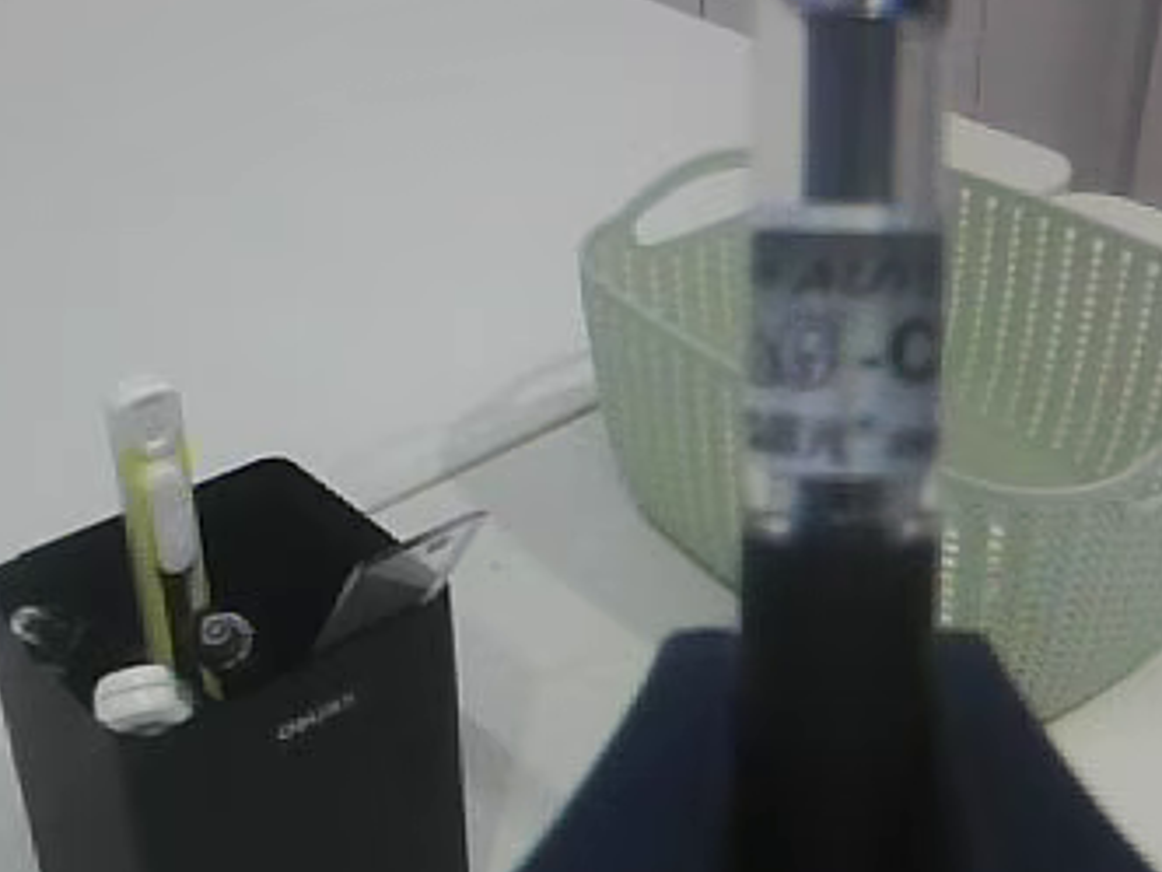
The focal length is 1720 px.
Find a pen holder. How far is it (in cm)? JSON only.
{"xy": [250, 863], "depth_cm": 35.6}
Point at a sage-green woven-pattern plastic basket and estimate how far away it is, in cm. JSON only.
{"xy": [1121, 383], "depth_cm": 56.6}
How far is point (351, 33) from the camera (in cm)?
96.3
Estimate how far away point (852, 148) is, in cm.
9.5
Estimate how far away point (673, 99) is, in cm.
90.4
